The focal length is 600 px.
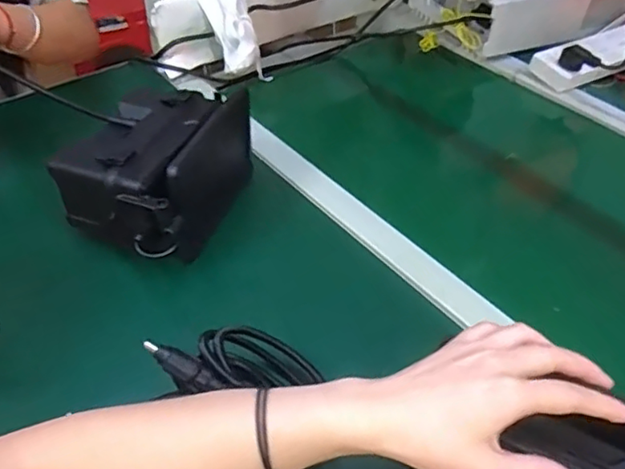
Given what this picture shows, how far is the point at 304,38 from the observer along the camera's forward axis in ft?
3.349

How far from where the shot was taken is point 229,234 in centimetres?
65.2

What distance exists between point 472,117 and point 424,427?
74.7cm

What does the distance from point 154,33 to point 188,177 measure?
36.2 centimetres

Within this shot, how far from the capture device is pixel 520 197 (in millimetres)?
948

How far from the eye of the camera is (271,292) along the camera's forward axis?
629 mm

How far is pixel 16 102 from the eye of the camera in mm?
823

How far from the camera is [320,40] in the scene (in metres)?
1.030

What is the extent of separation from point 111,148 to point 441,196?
1.958ft

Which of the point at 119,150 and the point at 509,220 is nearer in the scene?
the point at 119,150

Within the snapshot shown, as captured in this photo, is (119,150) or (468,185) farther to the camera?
(468,185)

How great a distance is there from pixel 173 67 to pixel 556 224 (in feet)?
2.042

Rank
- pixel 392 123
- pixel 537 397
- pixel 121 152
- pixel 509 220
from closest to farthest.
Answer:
1. pixel 537 397
2. pixel 121 152
3. pixel 509 220
4. pixel 392 123

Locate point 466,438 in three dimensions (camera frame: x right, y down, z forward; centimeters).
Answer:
(8.8, 11.6, 34.3)

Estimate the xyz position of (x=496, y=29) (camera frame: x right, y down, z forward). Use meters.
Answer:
(0.279, -0.311, 0.914)

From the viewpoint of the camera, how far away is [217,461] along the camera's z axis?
0.352 metres

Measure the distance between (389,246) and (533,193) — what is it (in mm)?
395

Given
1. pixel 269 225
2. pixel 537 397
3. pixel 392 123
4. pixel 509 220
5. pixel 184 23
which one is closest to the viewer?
pixel 537 397

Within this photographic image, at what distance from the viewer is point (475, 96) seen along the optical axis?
0.972 metres

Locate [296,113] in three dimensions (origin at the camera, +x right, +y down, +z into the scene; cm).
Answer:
(-3.1, -23.5, 117.1)

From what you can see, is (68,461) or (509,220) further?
(509,220)

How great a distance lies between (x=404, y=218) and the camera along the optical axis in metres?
1.047

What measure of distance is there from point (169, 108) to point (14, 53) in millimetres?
286
